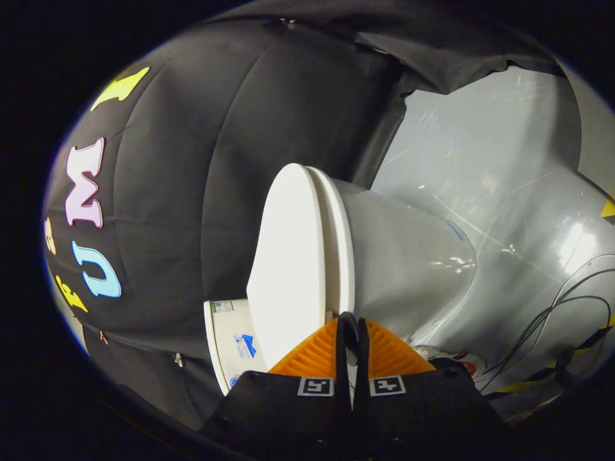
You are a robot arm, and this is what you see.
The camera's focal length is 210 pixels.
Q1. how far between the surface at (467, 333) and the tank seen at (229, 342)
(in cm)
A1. 62.3 cm.

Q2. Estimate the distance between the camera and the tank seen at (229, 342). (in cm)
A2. 45.1 cm.

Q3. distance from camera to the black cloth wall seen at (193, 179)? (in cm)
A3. 60.2 cm.

